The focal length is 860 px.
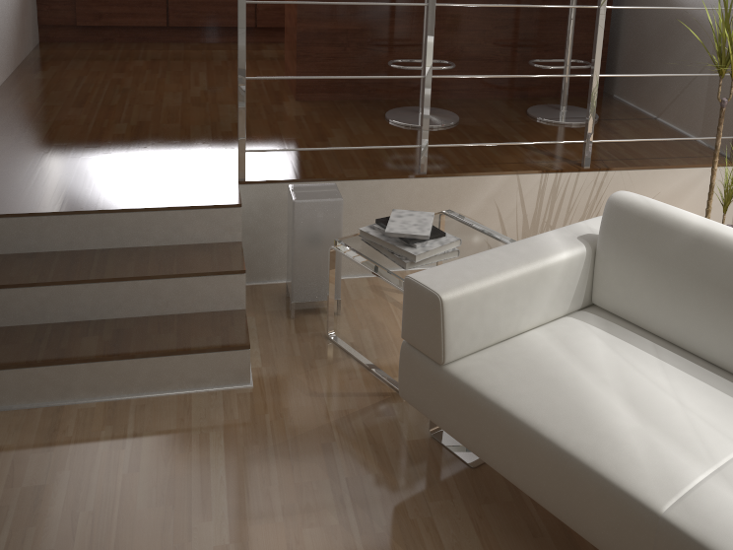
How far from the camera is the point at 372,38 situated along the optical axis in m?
4.61

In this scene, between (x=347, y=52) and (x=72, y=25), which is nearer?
(x=347, y=52)

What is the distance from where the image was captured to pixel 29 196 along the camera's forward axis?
327 cm

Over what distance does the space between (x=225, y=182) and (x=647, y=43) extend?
257cm

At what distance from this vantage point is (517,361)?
2.42 metres

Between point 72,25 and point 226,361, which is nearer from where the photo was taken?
point 226,361

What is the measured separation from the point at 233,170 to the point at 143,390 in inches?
41.1

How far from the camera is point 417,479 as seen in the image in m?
2.61

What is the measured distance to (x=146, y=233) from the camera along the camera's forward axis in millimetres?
3242

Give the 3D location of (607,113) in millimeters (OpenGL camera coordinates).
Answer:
(1334, 876, -4652)

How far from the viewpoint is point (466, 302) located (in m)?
2.41

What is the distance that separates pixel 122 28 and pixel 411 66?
2.64 metres

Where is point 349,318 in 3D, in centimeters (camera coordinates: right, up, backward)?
(-6, -16, -344)

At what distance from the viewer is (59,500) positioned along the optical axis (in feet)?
8.26

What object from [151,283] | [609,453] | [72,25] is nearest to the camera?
[609,453]

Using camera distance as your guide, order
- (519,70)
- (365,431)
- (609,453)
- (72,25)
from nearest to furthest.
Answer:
(609,453)
(365,431)
(519,70)
(72,25)

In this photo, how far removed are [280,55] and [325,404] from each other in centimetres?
346

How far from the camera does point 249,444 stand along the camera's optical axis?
274cm

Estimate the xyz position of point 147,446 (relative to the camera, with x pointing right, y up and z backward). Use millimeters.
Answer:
(-639, -488, -2724)

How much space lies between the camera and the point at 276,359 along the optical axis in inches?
125

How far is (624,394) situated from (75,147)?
2615 millimetres

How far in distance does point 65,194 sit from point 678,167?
2.61 metres

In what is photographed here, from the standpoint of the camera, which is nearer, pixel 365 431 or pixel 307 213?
pixel 365 431
